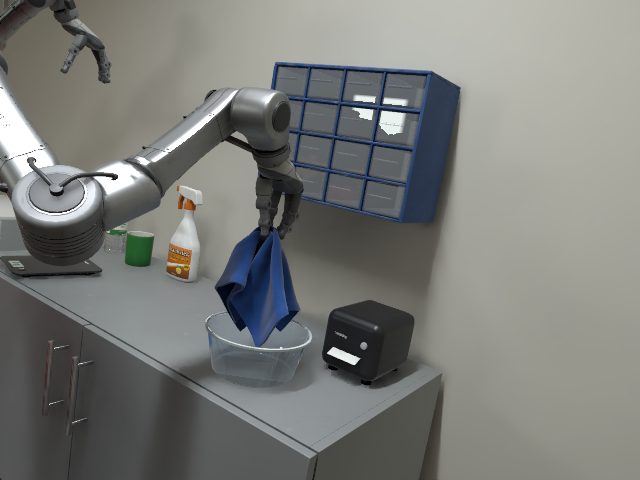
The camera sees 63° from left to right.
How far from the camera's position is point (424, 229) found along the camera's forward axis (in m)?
1.19

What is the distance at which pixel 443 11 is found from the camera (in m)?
1.15

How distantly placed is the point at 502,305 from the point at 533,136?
0.35m

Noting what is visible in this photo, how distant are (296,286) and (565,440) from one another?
0.72 meters

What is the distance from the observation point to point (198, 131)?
2.580 feet

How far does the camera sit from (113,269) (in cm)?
151.4

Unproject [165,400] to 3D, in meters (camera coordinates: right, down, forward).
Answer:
(-0.279, 0.290, 0.942)

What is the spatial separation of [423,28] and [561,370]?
0.79 m

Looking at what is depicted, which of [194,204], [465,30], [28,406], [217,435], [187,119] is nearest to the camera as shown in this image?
[187,119]

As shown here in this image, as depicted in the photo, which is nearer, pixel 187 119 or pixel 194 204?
pixel 187 119

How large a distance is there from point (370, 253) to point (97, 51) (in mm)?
1007

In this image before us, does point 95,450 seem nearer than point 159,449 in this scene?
No

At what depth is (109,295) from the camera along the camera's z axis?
128.9 cm

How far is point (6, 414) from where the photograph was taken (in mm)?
1302

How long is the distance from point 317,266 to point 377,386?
0.42 meters

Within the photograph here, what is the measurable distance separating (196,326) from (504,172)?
2.464 feet

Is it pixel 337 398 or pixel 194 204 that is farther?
pixel 194 204

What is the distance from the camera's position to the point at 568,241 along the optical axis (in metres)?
1.02

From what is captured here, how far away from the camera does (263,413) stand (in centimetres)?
85.6

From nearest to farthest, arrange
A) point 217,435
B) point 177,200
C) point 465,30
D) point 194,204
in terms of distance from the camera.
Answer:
point 217,435
point 465,30
point 194,204
point 177,200

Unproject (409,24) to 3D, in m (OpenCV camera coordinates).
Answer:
(0.205, -0.493, 1.194)

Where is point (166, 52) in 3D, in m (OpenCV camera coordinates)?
(-0.494, -0.603, 1.679)

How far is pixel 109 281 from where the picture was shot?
1398 mm
